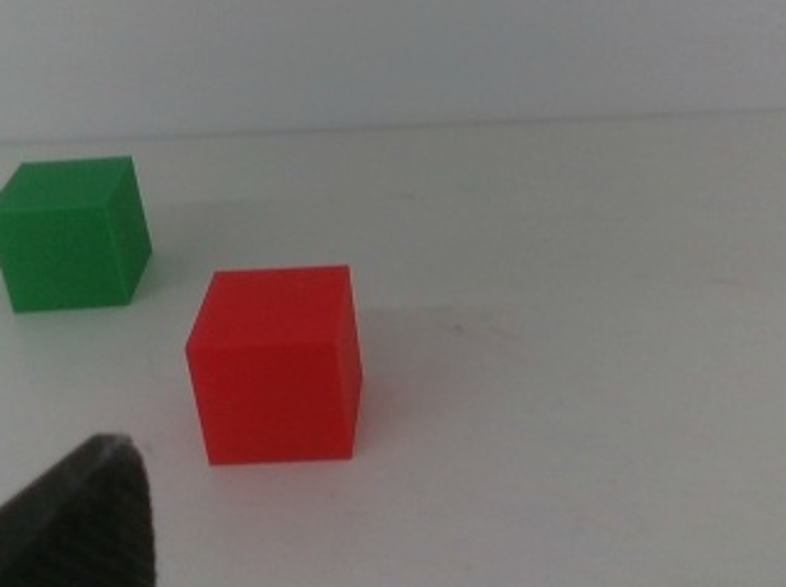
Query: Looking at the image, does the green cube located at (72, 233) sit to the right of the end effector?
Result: No.
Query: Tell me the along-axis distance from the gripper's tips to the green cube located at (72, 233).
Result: 341 millimeters.
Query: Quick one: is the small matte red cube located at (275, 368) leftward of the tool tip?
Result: Yes.
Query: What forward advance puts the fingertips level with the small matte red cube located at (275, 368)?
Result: 229 millimeters.
